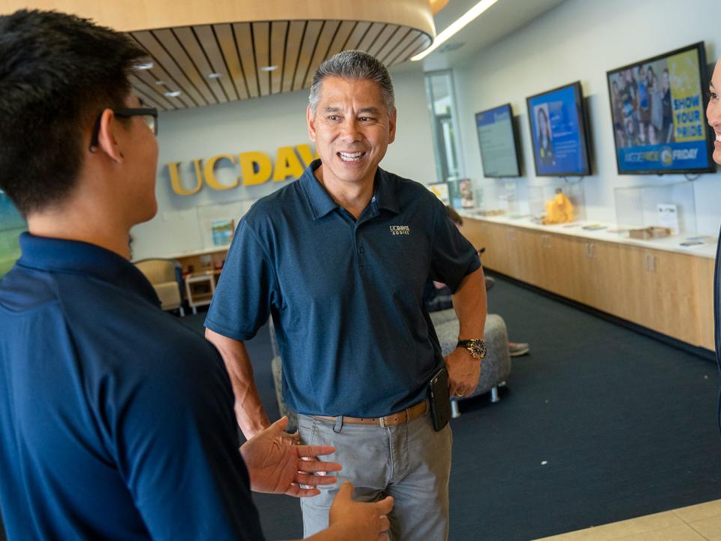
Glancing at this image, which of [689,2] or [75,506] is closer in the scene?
[75,506]

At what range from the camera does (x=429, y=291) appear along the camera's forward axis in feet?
17.5

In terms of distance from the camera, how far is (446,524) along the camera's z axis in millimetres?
2015

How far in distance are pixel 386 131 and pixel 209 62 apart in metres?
5.13

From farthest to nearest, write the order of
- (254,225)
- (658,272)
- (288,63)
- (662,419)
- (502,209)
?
(502,209), (288,63), (658,272), (662,419), (254,225)

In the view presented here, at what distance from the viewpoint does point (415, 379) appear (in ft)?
6.34

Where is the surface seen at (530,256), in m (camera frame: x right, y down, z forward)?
(2.17, -0.18, 8.68)

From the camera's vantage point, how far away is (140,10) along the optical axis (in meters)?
4.70

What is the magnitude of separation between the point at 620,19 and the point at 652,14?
0.61 metres

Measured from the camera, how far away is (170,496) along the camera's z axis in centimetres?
85

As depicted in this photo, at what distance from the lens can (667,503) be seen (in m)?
3.29

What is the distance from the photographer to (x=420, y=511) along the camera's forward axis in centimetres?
197

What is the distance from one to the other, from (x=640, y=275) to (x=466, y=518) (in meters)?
3.39

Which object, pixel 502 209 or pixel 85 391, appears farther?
pixel 502 209

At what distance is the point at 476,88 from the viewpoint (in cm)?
1174

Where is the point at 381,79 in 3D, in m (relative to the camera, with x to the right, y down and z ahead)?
(0.06, -0.54, 1.94)

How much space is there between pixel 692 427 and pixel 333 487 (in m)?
3.02

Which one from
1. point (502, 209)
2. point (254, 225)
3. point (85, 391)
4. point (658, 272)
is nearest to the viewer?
point (85, 391)

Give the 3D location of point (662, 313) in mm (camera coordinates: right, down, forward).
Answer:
(2550, 365, 5693)

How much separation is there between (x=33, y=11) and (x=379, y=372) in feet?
4.08

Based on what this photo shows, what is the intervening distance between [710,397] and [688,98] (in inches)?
104

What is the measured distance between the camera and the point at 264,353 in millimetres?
7870

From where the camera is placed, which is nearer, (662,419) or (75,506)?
(75,506)
